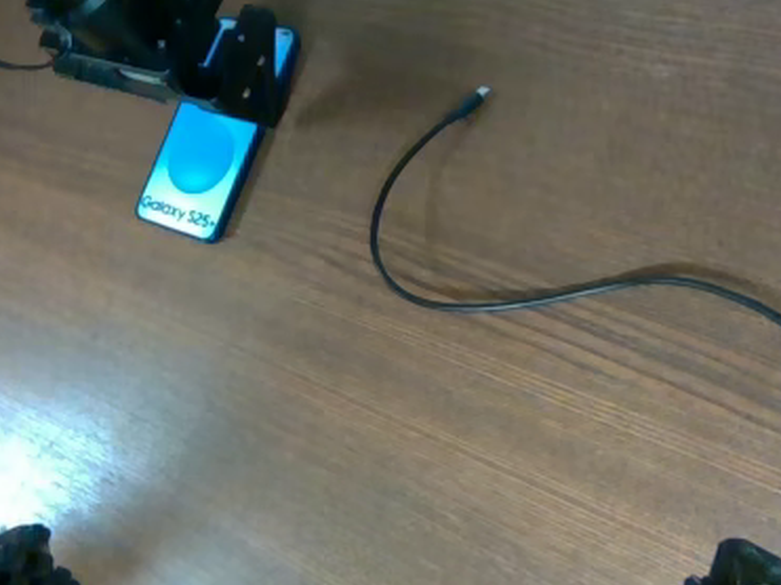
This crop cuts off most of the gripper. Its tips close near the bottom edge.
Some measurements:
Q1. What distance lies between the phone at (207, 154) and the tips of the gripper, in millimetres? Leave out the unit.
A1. 424

